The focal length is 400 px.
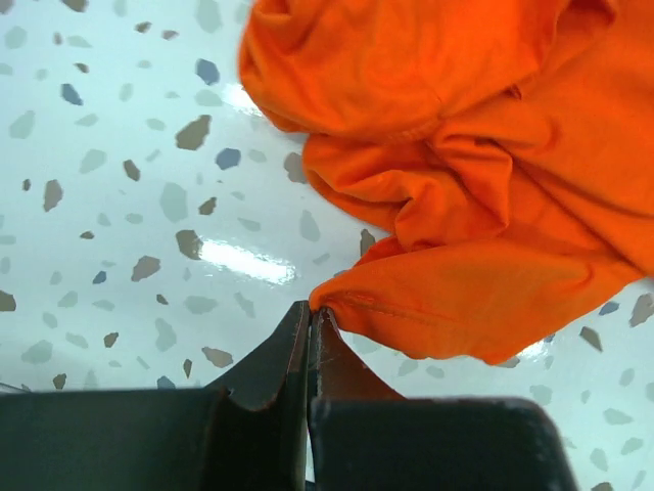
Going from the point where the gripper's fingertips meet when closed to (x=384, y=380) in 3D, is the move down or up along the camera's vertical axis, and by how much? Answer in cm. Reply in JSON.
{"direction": "down", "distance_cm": 5.6}

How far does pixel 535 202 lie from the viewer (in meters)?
0.225

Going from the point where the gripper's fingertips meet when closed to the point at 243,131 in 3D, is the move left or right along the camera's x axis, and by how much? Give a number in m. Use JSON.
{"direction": "left", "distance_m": 0.045}

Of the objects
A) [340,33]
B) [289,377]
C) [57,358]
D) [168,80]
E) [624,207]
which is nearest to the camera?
[289,377]

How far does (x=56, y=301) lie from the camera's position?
0.840 feet

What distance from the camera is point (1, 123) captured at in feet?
0.803

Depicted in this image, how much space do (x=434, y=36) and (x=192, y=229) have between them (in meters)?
0.171

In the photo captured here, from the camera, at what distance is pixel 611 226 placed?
0.213 metres

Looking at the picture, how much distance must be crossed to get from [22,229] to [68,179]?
1.82 inches

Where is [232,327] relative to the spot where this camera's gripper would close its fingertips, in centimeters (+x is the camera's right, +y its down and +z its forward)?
(-5.5, 2.5, 10.1)

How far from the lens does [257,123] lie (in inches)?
9.17

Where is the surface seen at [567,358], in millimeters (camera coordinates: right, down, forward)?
(139, 65, 235)

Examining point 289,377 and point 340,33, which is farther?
point 340,33

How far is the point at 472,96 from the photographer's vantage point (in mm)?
194

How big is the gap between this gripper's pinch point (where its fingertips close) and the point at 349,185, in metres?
0.092

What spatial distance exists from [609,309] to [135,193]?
11.48 inches

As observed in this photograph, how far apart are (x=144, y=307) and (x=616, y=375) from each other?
29.2cm

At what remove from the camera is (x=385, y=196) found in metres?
0.218

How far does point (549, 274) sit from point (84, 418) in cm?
21.7

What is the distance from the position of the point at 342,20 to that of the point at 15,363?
29.5cm

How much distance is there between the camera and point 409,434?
0.032 meters

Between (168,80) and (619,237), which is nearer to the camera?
(619,237)

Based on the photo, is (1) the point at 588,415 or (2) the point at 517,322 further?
(1) the point at 588,415

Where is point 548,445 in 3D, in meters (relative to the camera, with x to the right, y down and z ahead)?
(0.017, 0.016, 0.031)

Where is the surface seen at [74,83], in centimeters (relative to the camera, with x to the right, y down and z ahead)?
(-15.7, -10.0, 23.8)

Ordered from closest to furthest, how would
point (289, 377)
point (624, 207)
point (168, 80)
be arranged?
point (289, 377)
point (624, 207)
point (168, 80)

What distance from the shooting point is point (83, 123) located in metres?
0.241
